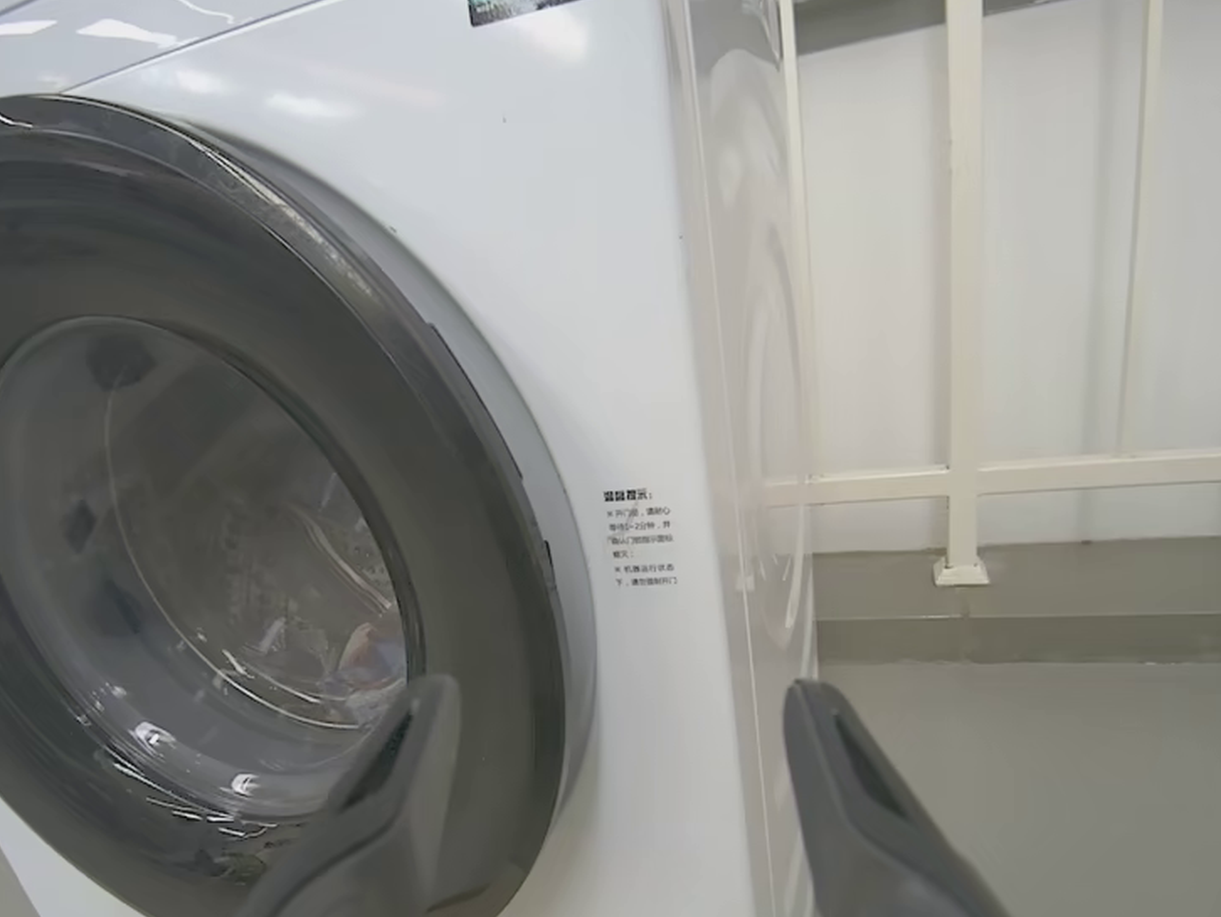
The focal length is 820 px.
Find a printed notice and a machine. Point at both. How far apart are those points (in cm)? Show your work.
Printed notice: pixel (638, 519), depth ≈ 36.0 cm
Machine: pixel (256, 266), depth ≈ 31.9 cm
Gap across the image ≈ 18.1 cm
Depth gap = 36.0 − 31.9 = 4.1 cm
Straight-line distance = √(gap across the image² + depth gap²) = √(18.1² + 4.1²) = 18.6 cm
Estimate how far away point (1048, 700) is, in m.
1.001
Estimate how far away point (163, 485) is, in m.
0.514
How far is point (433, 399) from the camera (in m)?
0.316
